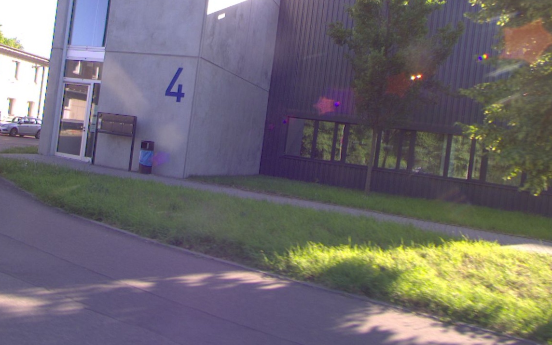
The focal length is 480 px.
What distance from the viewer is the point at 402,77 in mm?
14620

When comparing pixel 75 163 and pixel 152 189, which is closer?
pixel 152 189

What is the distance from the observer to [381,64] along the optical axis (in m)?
14.2

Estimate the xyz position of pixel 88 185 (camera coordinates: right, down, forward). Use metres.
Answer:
(-3.97, 0.26, 9.71)

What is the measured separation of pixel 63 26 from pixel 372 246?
41.7 ft

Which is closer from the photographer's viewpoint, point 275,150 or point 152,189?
point 152,189

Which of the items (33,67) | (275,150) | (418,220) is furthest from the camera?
(33,67)

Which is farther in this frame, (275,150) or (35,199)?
(275,150)

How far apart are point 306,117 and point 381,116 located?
470 centimetres

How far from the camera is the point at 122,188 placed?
1006cm

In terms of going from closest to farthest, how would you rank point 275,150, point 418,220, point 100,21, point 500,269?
point 500,269
point 418,220
point 100,21
point 275,150

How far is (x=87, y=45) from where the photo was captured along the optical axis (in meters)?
16.2

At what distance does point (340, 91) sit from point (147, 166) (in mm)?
9110

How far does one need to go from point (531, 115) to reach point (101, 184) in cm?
837

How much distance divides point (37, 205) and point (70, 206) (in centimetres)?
85

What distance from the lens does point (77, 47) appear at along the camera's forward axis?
1558 centimetres

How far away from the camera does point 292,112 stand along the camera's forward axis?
784 inches

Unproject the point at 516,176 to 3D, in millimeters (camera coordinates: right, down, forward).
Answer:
(3676, 43, 7833)

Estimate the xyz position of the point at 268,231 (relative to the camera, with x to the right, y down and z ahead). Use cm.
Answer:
(-14, 85, 724)

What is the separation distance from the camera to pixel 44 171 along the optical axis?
37.6ft

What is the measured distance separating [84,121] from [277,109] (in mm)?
8228

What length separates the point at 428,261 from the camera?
6.96 metres

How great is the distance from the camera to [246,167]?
60.8ft
